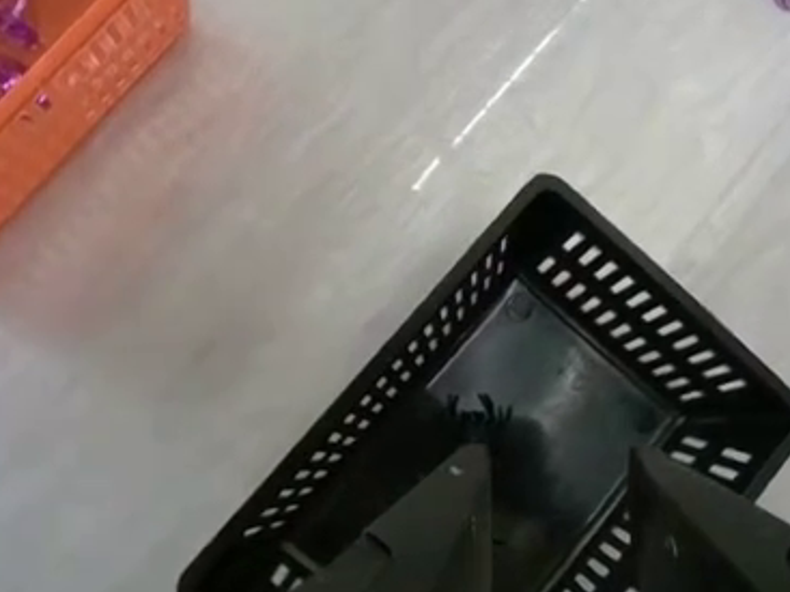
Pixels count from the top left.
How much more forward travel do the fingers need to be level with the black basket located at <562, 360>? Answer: Close to 0.142 meters.
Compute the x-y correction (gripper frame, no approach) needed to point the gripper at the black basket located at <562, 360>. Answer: You'd move 0.013 meters right and 0.033 meters down.
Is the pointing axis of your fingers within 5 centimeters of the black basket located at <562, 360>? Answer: yes
